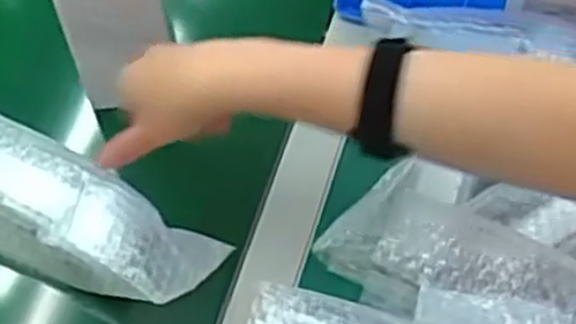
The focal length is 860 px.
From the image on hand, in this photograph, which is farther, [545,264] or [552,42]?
[552,42]

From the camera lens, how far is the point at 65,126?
1.12 meters

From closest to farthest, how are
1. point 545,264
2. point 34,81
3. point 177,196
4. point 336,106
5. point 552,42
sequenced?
point 336,106
point 545,264
point 552,42
point 177,196
point 34,81

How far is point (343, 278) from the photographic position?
60.7 centimetres

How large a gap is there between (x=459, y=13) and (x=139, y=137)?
0.28m

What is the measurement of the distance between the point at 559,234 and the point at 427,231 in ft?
0.32

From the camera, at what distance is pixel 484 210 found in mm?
571

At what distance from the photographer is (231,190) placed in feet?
2.44

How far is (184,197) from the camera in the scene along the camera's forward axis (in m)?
0.74

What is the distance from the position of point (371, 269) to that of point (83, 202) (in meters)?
0.20

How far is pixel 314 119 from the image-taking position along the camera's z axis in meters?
0.48

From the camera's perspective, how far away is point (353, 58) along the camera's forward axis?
47.0 centimetres

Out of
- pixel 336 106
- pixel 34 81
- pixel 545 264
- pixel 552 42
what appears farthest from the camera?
pixel 34 81

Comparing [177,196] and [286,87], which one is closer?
[286,87]

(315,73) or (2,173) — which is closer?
(315,73)

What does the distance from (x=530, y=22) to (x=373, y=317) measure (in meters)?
0.27

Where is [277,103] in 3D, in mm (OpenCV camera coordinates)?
(-6, -33, 482)

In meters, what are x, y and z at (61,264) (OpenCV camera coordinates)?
(-0.154, 0.070, 0.583)

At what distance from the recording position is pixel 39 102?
1.09 metres

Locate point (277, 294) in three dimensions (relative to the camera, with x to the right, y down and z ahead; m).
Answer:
(-0.007, 0.087, 0.560)

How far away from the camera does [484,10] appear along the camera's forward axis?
2.158 ft

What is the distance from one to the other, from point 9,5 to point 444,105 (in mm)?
707

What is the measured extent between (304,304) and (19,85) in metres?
0.66
